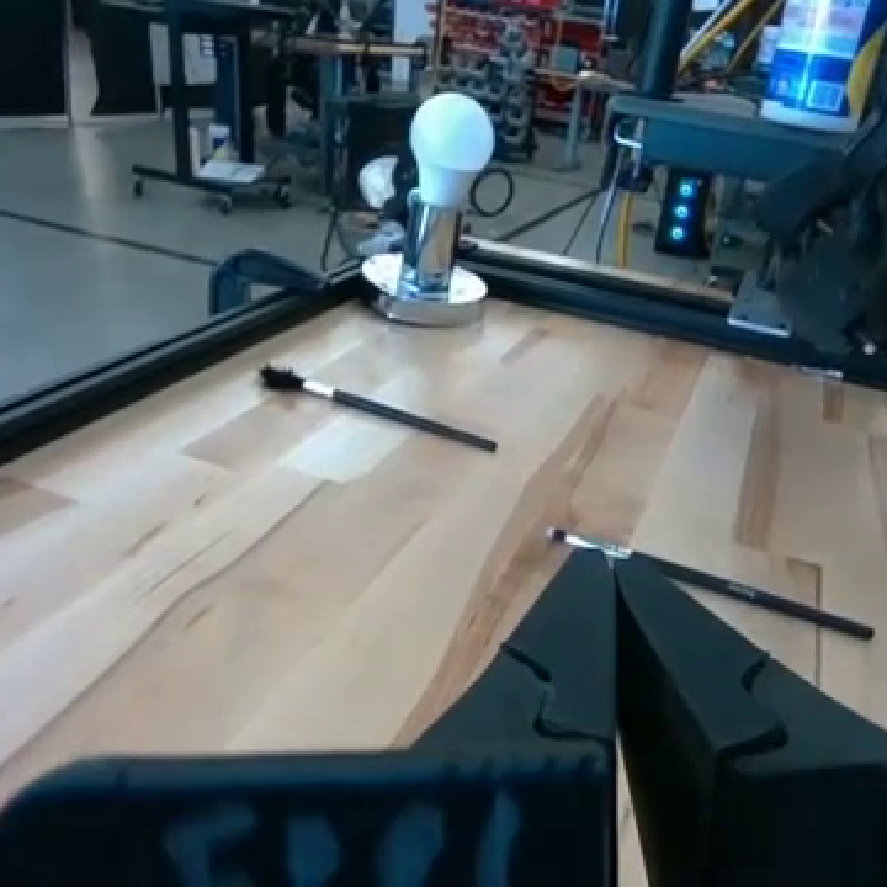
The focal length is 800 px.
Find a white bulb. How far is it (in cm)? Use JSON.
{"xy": [449, 134], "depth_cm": 54.5}
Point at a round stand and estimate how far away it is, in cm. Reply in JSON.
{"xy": [459, 309], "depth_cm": 58.9}
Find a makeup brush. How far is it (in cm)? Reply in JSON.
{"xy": [279, 378], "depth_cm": 46.2}
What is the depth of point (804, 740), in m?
0.060
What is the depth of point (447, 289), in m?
0.604
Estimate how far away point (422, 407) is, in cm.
46.3
